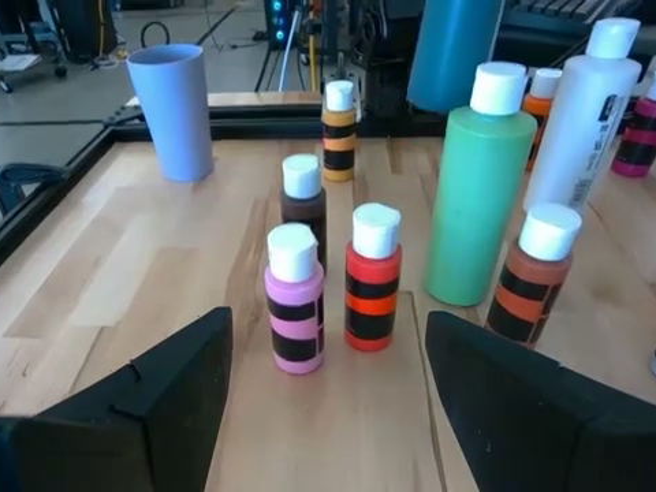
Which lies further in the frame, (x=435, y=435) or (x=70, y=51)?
(x=70, y=51)

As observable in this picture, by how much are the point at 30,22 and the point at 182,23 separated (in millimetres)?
1464

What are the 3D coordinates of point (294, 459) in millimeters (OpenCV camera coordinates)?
(-19, 118, 241)

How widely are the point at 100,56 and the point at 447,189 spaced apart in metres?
4.36

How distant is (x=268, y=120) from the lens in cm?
57.3

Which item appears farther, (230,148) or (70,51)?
(70,51)

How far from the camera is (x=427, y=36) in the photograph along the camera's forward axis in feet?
0.92

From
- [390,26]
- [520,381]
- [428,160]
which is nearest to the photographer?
[520,381]

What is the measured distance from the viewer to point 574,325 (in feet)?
1.05

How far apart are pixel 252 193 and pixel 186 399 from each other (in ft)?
1.33

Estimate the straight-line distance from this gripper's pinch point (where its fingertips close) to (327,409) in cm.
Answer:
17.5

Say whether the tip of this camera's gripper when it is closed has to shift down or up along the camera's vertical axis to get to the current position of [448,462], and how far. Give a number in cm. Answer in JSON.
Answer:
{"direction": "down", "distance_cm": 9.7}

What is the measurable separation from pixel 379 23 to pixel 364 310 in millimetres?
344

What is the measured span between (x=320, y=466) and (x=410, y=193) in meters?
0.30

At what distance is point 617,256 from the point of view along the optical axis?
0.38 m

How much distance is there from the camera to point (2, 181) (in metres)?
0.44

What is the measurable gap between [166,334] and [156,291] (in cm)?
4.8

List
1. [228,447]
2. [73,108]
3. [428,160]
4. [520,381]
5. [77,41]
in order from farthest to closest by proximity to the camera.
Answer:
[77,41], [73,108], [428,160], [228,447], [520,381]

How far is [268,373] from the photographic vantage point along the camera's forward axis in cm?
28.7

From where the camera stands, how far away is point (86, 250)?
0.39 meters

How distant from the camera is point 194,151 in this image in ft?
1.55

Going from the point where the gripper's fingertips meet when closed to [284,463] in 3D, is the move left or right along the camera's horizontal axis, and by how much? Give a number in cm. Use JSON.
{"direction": "left", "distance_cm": 2.5}

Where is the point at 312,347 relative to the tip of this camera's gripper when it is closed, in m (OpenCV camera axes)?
(-0.011, 0.043, 0.163)

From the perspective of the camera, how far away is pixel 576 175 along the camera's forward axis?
14.39 inches

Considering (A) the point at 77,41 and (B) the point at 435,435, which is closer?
(B) the point at 435,435

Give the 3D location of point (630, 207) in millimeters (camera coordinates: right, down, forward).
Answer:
(284, -37, 439)

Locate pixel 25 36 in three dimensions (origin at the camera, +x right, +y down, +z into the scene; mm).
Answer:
(-2464, -1711, 3389)
